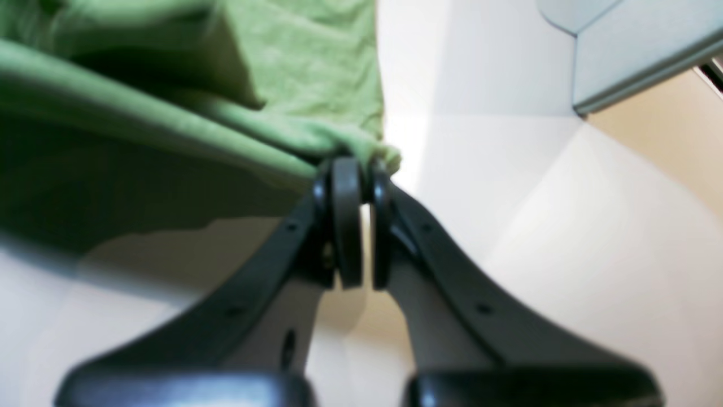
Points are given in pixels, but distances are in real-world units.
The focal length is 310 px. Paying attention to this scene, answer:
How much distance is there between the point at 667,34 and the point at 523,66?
0.12m

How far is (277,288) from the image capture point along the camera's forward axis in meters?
0.06

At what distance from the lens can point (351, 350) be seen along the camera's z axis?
0.23m

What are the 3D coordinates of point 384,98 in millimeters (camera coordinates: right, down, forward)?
(20, -94, 277)

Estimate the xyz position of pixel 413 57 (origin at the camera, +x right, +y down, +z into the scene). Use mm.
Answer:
(48, -139, 295)

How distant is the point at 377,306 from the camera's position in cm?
23.8

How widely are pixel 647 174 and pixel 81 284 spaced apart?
548 millimetres

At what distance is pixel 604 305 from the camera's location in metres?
0.31

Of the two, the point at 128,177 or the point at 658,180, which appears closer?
the point at 128,177

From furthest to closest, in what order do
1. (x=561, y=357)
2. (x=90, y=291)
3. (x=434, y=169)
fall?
(x=434, y=169) > (x=90, y=291) > (x=561, y=357)

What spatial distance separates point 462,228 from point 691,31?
0.789ft

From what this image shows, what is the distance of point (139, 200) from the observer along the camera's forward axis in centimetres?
19.7

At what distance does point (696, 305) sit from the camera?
13.96 inches

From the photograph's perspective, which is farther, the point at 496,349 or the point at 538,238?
the point at 538,238

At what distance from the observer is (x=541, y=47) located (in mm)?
349

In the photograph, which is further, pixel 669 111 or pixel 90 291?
pixel 669 111

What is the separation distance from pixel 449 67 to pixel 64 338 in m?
0.36

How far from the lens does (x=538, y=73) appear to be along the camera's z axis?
1.116ft

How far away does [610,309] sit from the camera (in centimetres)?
31.1

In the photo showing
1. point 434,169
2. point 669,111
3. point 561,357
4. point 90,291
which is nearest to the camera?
point 561,357

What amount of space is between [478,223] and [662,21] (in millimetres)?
240

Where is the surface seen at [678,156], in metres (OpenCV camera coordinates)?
(0.410, -0.062, 0.395)
